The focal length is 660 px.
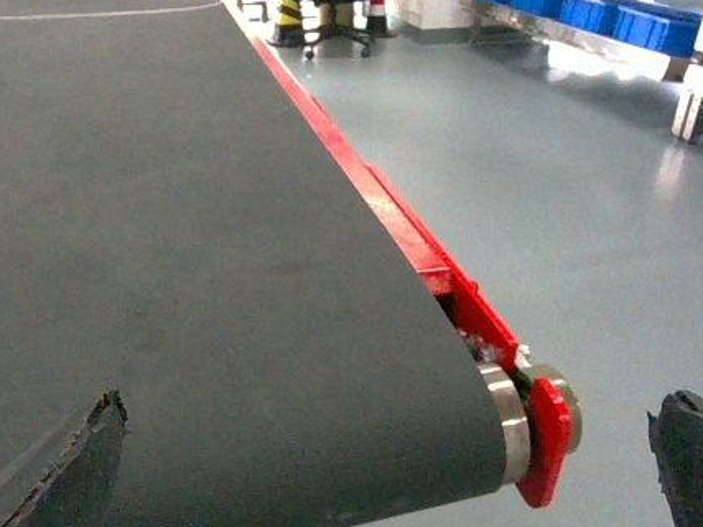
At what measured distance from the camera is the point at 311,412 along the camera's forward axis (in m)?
0.411

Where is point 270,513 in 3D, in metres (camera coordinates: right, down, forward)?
(-0.048, 0.148, 0.389)

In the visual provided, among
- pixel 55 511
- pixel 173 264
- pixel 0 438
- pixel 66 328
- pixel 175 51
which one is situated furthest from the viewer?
pixel 175 51

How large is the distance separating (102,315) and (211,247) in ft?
0.407

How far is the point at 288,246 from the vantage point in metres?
0.586

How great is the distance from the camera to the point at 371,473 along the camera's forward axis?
15.98 inches

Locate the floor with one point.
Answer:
(577,218)

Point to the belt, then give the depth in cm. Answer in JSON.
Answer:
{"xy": [117, 233], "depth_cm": 59.5}

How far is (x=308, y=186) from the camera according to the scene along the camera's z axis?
2.284 feet

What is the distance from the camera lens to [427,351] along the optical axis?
0.466 metres

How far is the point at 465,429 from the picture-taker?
16.85 inches

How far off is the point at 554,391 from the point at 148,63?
909mm

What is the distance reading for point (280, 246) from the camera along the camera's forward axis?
1.922 feet

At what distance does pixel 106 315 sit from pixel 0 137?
0.451 m

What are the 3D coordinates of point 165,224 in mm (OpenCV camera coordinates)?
(-175, -36, 615)

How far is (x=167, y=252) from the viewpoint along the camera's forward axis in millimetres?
568

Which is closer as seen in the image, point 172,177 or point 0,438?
point 0,438

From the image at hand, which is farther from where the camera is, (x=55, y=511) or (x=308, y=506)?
(x=308, y=506)

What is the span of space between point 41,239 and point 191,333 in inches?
8.15
